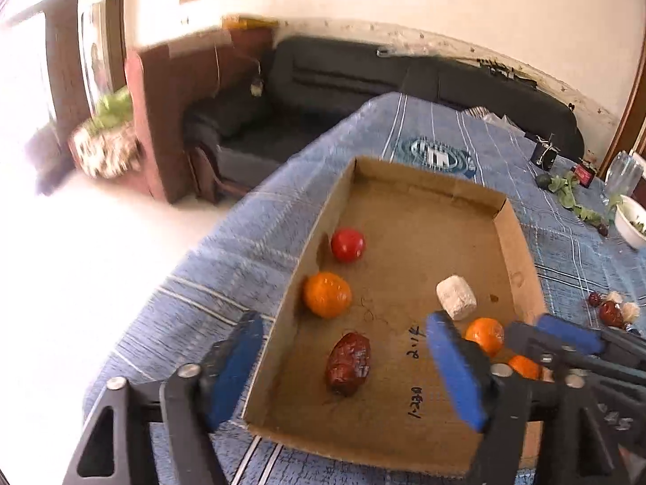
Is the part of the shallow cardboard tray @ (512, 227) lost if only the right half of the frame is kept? no
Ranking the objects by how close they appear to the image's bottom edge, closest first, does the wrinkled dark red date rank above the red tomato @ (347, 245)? yes
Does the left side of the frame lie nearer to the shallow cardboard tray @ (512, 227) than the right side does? no
